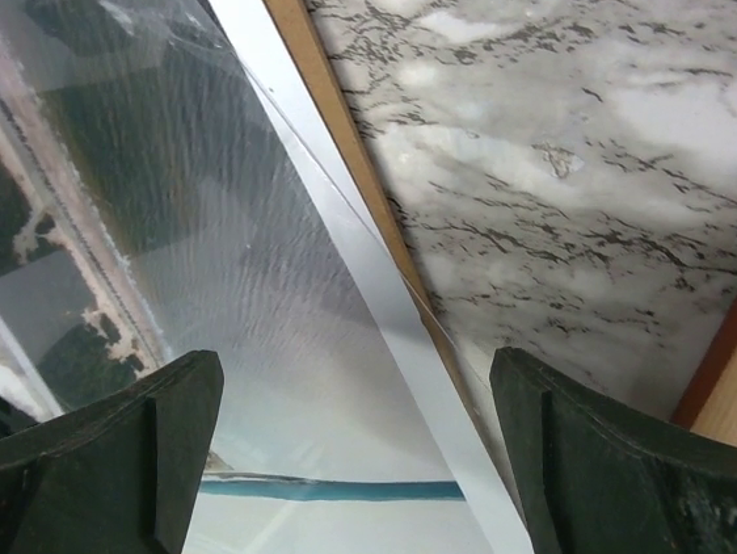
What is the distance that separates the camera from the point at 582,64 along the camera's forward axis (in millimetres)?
109

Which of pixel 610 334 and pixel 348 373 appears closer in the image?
pixel 610 334

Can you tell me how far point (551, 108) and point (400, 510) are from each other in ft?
0.530

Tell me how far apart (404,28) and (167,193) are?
0.107 meters

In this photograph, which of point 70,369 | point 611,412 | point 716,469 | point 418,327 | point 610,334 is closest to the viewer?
point 716,469

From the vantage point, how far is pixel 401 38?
0.125 metres

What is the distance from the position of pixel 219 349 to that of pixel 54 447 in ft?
0.444

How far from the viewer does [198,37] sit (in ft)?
0.497

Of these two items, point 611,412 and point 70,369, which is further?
point 70,369

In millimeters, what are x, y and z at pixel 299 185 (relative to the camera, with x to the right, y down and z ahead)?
(-21, -27, 157)

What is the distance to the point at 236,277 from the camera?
189 mm

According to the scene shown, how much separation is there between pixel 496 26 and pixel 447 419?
0.388 ft

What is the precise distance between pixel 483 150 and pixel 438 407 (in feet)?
0.286

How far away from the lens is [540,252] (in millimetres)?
131

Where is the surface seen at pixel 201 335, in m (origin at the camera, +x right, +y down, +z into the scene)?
(-0.070, 0.024, 0.216)

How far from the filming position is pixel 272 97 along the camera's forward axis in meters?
0.148

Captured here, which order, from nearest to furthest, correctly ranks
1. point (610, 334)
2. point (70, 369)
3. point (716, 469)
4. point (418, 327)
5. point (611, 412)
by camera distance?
point (716, 469) → point (611, 412) → point (610, 334) → point (418, 327) → point (70, 369)

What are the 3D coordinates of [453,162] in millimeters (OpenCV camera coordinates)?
(22, -29, 132)

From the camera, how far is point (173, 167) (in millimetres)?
180

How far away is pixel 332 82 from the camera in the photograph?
0.450ft

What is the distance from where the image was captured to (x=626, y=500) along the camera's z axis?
72 mm

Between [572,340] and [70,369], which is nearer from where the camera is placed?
[572,340]

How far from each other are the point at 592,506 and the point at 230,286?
0.145 meters
